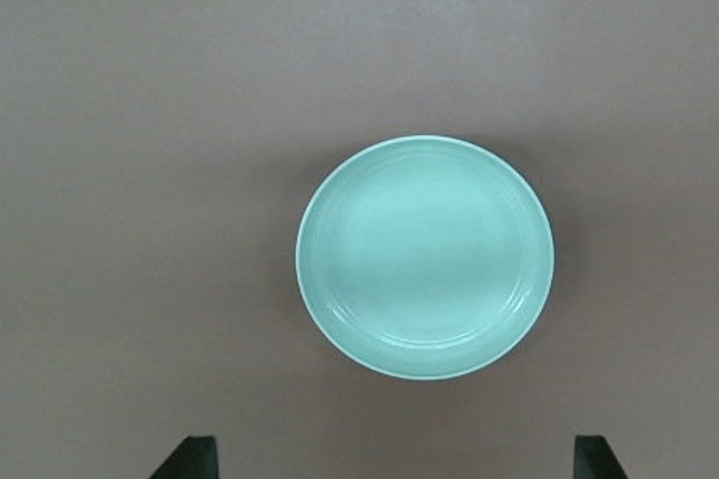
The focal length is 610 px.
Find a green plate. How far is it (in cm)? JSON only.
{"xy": [425, 257], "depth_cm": 48.3}
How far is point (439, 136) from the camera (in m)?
0.46
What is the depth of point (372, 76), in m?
0.45
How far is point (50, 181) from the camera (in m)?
0.47
